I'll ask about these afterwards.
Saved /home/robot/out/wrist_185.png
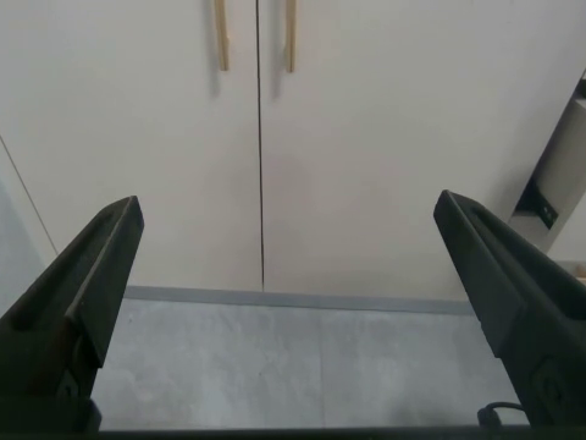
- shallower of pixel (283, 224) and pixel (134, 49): pixel (134, 49)
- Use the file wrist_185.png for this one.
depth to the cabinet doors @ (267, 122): 21.6 inches
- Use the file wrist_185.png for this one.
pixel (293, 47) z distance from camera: 18.2 inches
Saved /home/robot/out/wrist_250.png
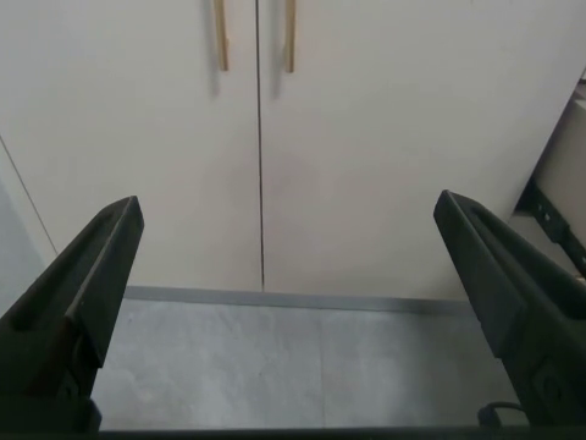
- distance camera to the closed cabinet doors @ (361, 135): 22.2 inches
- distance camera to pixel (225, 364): 30.4 inches
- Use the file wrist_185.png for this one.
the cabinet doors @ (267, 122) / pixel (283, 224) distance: 7.3 inches
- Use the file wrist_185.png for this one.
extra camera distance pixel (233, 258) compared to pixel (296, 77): 8.3 inches
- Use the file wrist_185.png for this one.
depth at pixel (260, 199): 25.0 inches
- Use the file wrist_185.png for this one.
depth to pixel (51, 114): 21.1 inches
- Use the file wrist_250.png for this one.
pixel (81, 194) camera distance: 24.6 inches
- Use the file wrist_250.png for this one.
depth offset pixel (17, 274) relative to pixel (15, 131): 3.8 inches
